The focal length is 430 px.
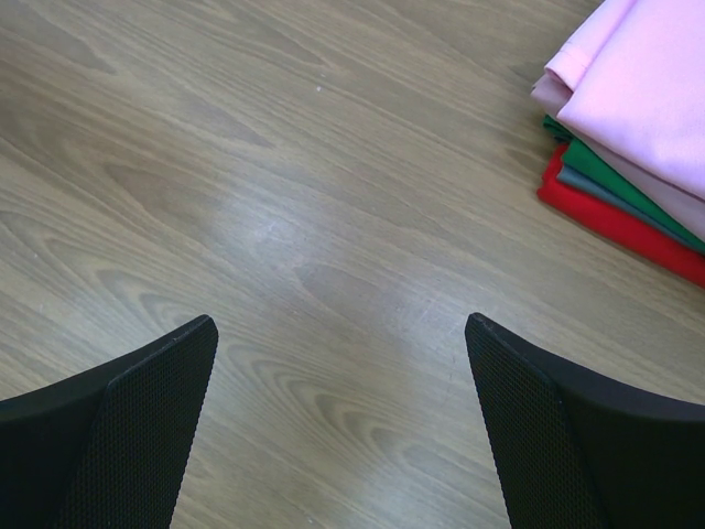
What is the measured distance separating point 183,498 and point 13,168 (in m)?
0.261

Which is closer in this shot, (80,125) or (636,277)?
(636,277)

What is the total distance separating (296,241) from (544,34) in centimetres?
23.5

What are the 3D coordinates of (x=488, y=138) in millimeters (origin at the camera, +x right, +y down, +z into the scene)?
(93, -90, 302)

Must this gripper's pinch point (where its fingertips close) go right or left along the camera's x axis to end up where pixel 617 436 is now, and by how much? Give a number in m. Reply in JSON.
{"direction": "right", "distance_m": 0.045}

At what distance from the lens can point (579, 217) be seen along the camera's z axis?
281 mm

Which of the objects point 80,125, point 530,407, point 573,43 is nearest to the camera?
point 530,407

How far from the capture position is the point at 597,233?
0.947 feet

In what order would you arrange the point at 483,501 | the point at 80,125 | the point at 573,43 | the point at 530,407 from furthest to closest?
the point at 80,125 > the point at 483,501 > the point at 573,43 > the point at 530,407

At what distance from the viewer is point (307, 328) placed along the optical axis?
0.286 meters

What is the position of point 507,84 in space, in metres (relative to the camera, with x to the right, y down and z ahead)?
(0.109, -0.131, 0.307)

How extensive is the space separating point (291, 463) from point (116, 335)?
145mm

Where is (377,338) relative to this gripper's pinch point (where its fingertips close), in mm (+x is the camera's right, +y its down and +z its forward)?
(20, 28, 135)

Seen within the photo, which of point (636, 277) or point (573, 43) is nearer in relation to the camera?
point (573, 43)

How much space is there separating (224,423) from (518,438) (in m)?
0.224

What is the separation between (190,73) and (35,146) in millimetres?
124

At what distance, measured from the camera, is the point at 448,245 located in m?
0.292

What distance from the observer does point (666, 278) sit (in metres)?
0.284

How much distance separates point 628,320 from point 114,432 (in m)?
0.300

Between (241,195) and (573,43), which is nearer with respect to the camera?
(573,43)

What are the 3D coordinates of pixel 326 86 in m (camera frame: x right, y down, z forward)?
(-0.021, -0.130, 0.311)

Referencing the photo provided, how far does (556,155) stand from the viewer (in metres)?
0.285

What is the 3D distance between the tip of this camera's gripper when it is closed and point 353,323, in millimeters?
138

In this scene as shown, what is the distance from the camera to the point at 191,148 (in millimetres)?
307

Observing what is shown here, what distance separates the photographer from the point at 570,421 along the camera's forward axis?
0.077 metres

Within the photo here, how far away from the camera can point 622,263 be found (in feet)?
0.939

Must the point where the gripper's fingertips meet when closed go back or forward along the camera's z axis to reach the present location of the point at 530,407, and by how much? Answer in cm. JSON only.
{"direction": "back", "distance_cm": 5.5}
